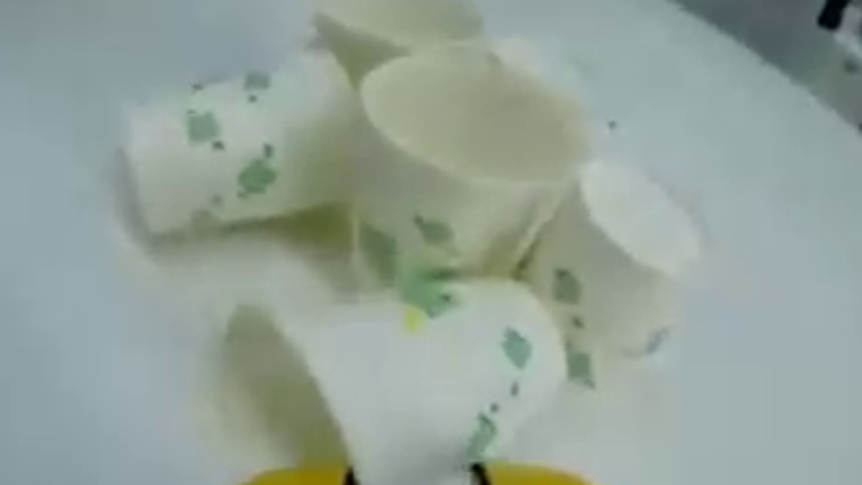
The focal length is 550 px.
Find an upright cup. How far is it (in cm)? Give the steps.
Position in the image: (460, 150)
Edge pixels: (357, 167), (576, 167)
Size in pixels = 576 − 357 = 219 px
True size ≈ 6.8 cm
Depth = focal length × true size / size in pixels = 550 × 6.8 / 219 = 17.1 cm
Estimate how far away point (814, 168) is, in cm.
46.6
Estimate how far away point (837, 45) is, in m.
1.835
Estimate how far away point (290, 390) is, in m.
0.175
